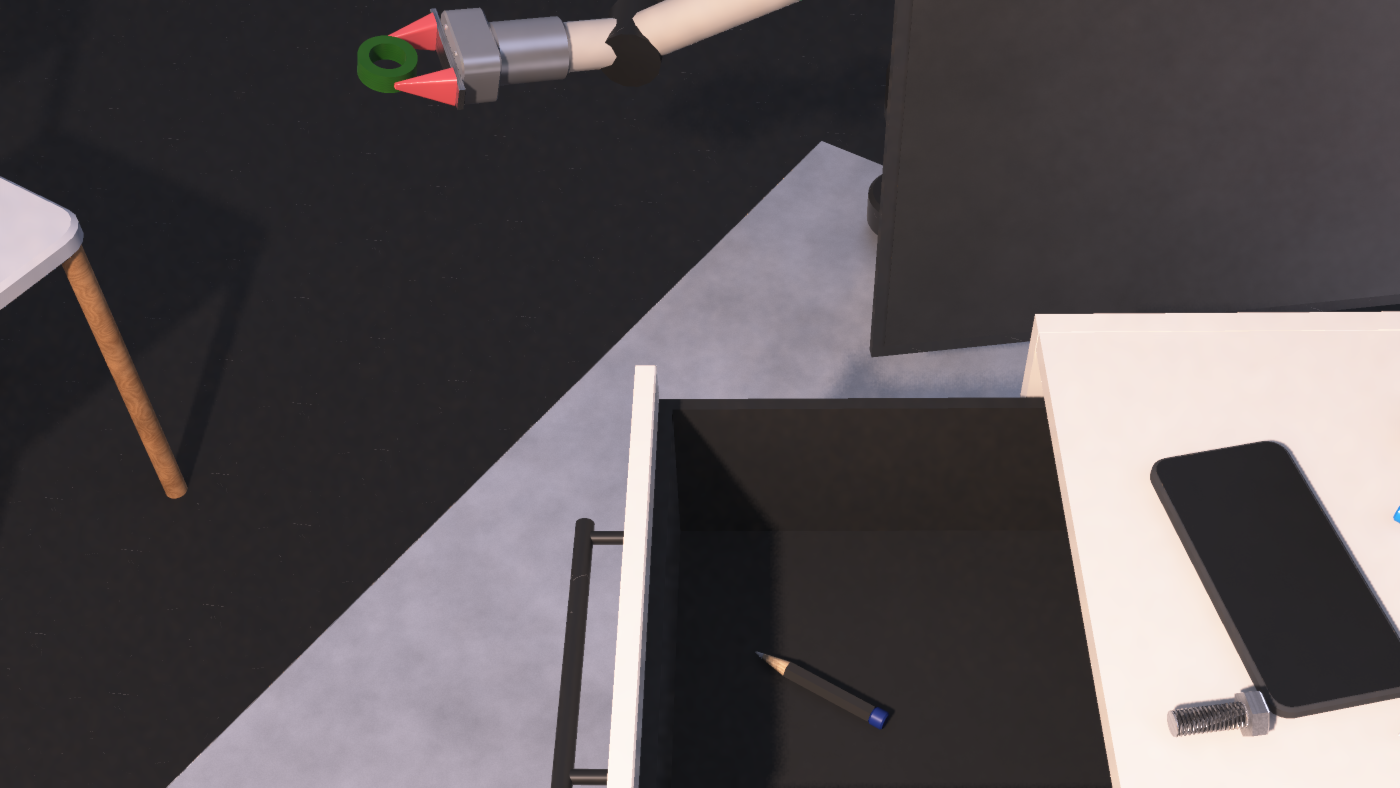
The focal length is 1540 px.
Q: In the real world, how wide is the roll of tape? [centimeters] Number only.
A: 5.0
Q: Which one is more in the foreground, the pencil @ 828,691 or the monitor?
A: pencil
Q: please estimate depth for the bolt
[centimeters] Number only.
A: 66.8
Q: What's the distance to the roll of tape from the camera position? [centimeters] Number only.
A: 135.9
